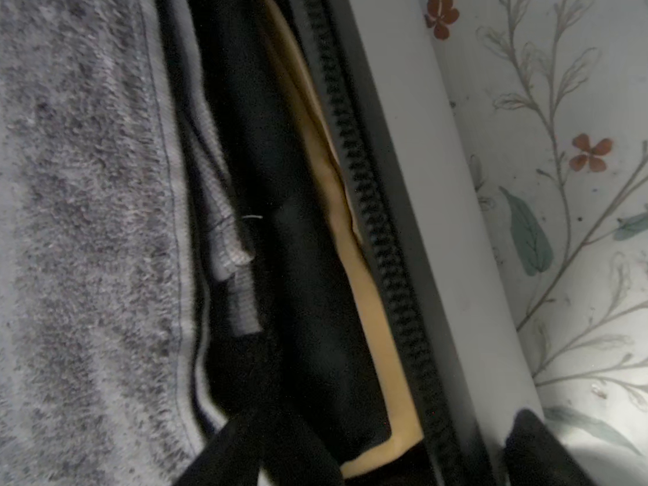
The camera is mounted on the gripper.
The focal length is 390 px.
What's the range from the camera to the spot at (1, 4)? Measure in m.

0.128m

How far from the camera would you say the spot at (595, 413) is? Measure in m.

0.140m

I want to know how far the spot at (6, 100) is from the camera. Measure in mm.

134mm

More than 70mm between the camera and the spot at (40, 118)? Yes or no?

yes

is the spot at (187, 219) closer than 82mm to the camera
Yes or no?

no

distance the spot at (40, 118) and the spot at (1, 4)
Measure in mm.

34mm

